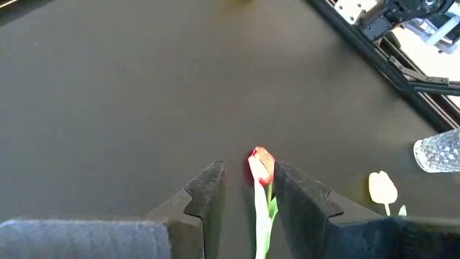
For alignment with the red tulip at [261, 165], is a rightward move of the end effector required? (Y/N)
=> Y
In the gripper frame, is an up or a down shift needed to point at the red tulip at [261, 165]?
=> down
